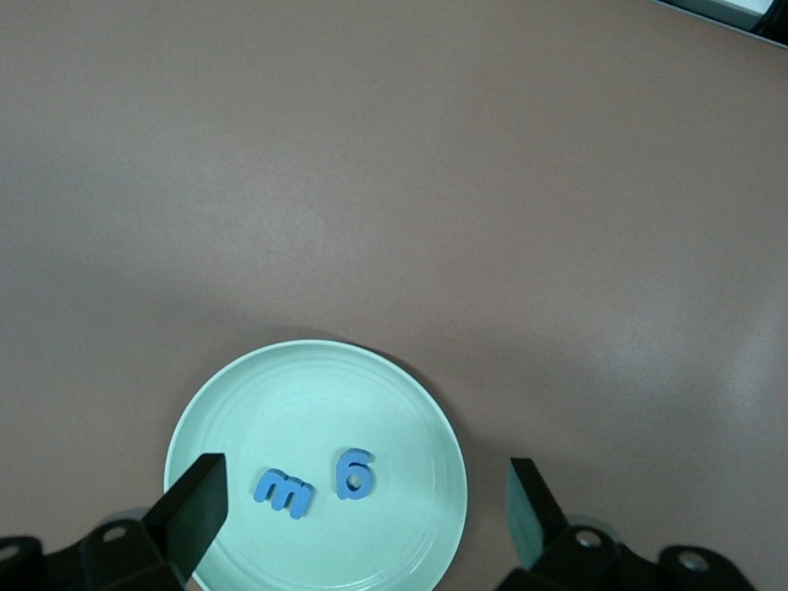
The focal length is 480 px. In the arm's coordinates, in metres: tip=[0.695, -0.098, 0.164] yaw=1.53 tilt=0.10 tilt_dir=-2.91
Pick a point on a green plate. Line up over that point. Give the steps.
Green plate: pixel (291, 405)
Where the gripper would land: (389, 394)
Offset right in the image ≈ -0.070 m
Offset up in the image ≈ -0.008 m
Image right, in the arm's axes = (cos(yaw), sin(yaw)) = (cos(1.53), sin(1.53)) = (0.041, 0.999)
Image up, in the arm's axes = (-sin(yaw), cos(yaw)) = (-0.999, 0.041)
Move = offset right * image right + offset up * image up = -0.070 * (0.041, 0.999) + (-0.008) * (-0.999, 0.041) = (0.005, -0.070) m
Goal = tip + move = (0.695, -0.098) + (0.005, -0.070) = (0.700, -0.168) m
Distance to move = sqrt(0.005^2 + (-0.070)^2) = 0.070 m
Lined up to begin with (within 0.02 m)? 0.070 >= 0.02, so no
